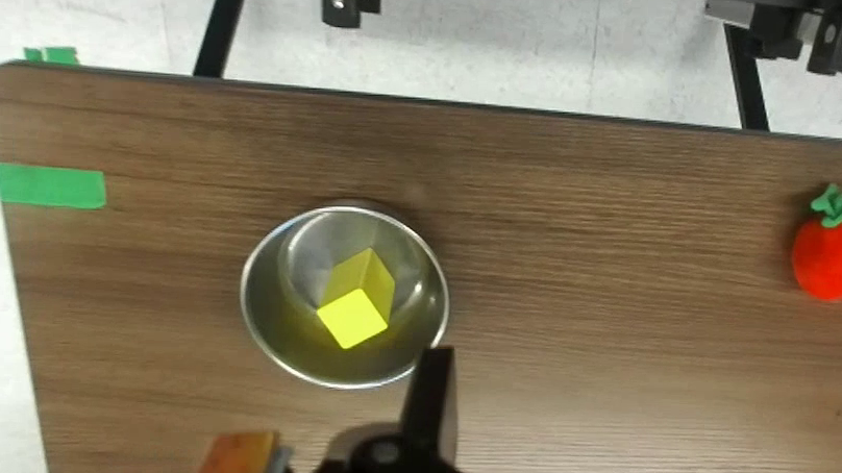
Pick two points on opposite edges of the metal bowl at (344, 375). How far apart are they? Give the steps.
Actual span ≈ 12.1 cm
Edges: (281, 367), (408, 228)
Apparent span = √((408 - 281)² + (367 - 228)²) = 188 px
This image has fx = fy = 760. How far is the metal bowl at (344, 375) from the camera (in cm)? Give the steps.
Depth = focal length × actual span / apparent span = 760 × 12.1 / 188 = 48.9 cm
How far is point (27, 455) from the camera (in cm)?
141.9
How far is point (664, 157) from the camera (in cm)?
47.9
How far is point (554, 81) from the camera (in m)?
1.160
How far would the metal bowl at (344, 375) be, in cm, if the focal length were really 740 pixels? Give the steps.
Depth = focal length × actual span / apparent span = 740 × 12.1 / 188 = 47.6 cm
